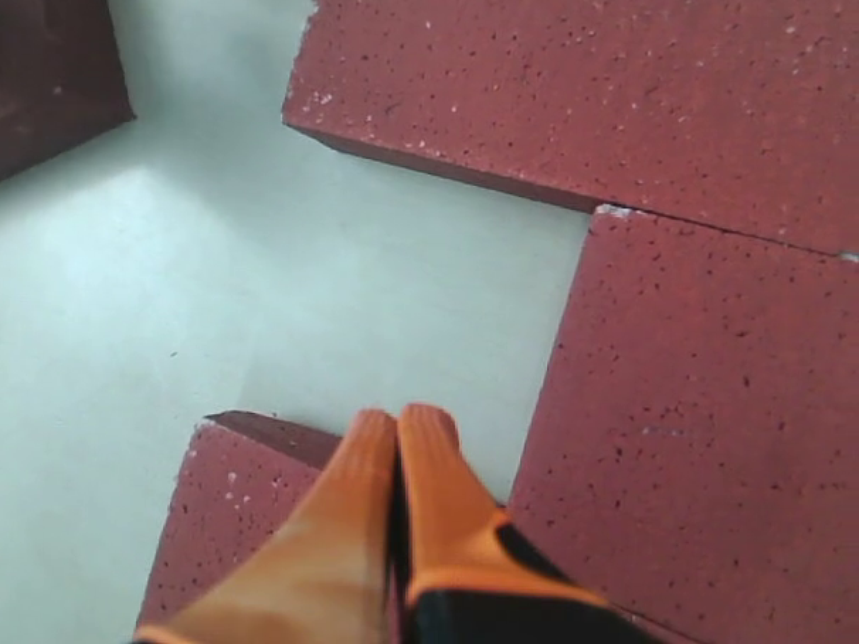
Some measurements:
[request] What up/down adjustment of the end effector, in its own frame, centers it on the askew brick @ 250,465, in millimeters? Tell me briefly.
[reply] Move the gripper 87 mm down.
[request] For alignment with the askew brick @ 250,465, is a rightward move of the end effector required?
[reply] no
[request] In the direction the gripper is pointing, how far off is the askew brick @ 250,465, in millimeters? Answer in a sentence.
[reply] The approach depth from the fingertips to the askew brick @ 250,465 is about 121 mm.
